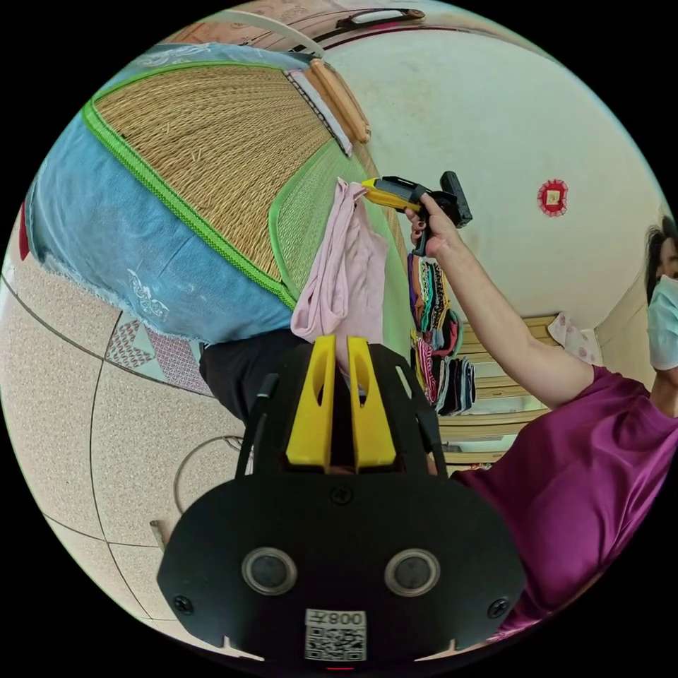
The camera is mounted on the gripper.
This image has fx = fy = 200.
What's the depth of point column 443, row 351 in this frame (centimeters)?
about 194.8 centimeters

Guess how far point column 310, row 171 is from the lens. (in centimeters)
about 34.6 centimeters

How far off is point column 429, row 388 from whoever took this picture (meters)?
about 1.127 meters

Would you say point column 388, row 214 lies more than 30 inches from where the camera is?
yes

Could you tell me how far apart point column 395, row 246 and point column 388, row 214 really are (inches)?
about 8.2 inches

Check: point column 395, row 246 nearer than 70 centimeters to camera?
no

